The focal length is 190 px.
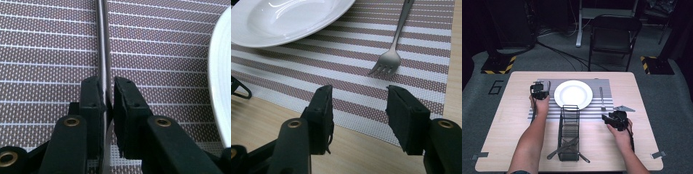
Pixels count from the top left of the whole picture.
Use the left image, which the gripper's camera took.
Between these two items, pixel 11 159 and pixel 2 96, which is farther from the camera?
pixel 2 96

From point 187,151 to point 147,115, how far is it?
0.071 ft

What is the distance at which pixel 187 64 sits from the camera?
15.1 centimetres

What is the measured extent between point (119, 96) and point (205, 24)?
13.3cm

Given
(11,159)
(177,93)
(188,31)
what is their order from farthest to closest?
(188,31)
(177,93)
(11,159)

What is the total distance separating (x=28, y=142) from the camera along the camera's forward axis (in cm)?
9.6

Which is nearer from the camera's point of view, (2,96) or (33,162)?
(33,162)

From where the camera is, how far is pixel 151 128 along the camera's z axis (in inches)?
2.72

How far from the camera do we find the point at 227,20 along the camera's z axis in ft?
0.42

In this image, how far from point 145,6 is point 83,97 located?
0.12 metres

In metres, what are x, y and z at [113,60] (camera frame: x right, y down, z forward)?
(-0.002, -0.018, 0.133)

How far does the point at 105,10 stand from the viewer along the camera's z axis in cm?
12.6

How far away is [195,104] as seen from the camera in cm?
13.8

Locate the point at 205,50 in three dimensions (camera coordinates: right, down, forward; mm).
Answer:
(72, -30, 164)

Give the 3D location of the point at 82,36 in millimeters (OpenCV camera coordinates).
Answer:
(-24, -37, 134)

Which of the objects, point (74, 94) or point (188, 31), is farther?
point (188, 31)

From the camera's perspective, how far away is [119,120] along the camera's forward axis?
8.5 centimetres

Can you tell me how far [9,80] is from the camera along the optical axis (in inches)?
4.16

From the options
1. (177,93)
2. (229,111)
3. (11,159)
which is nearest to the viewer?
(11,159)

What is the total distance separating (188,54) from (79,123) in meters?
0.12

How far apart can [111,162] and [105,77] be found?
0.145ft

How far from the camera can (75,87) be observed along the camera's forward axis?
0.12 m
